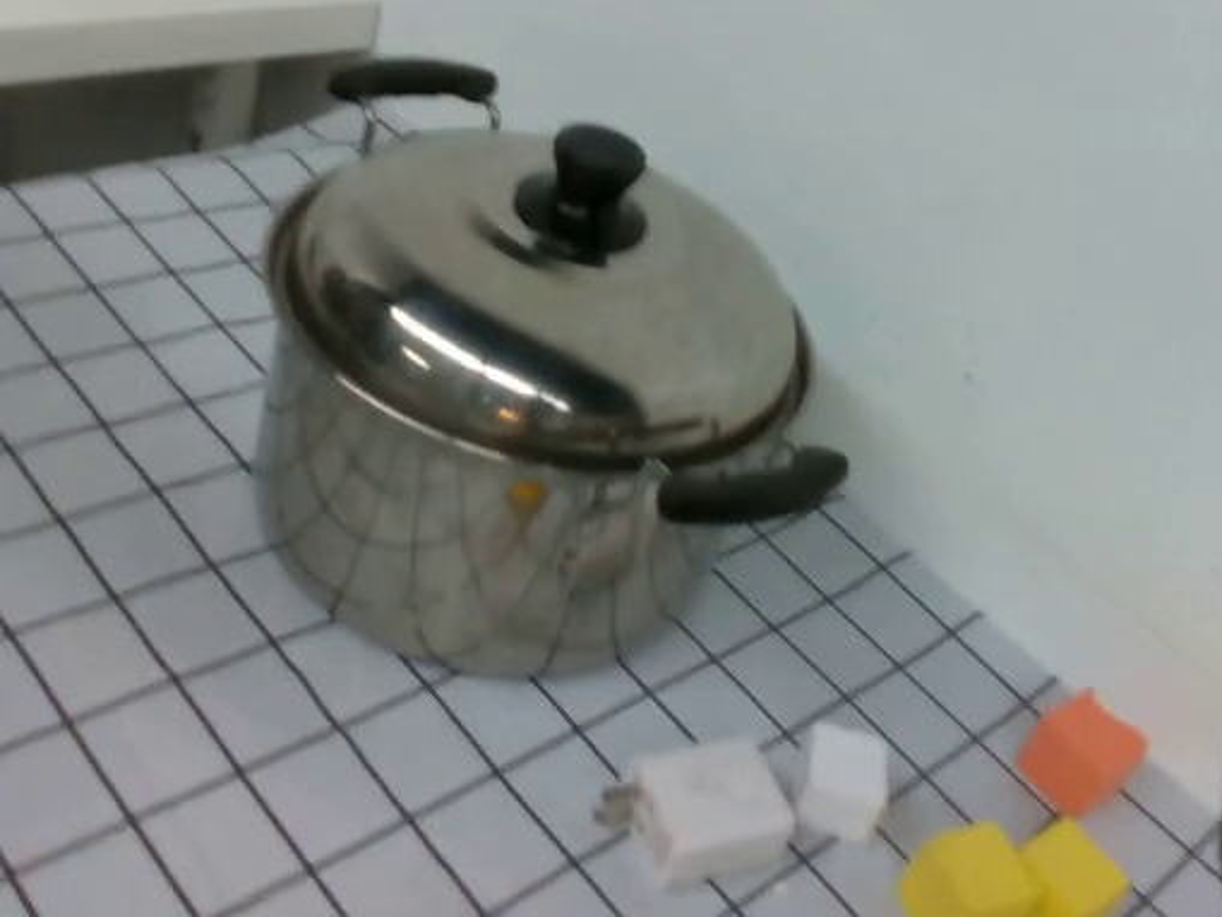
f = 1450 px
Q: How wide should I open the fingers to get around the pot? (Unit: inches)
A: ~8.4 inches
